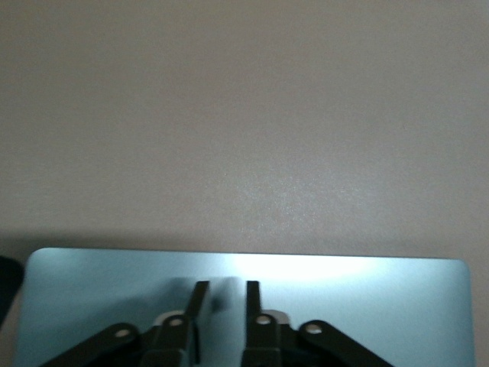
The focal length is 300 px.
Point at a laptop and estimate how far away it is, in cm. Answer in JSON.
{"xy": [405, 307], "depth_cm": 21.4}
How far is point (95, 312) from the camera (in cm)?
17.7
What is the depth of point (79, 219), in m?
0.19
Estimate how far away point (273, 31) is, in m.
0.23
